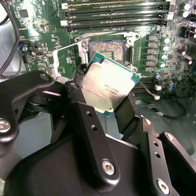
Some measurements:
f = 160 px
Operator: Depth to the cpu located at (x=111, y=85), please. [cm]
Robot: Approximately 14.1 centimetres.
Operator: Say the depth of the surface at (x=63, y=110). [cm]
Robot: Approximately 11.1 centimetres.
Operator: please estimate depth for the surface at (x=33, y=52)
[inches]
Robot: The depth is 10.0 inches.
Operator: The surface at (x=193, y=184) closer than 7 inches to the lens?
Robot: Yes.
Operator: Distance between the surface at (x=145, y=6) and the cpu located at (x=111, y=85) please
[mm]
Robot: Estimated: 160 millimetres.
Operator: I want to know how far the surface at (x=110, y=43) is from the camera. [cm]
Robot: Depth: 25.6 centimetres.
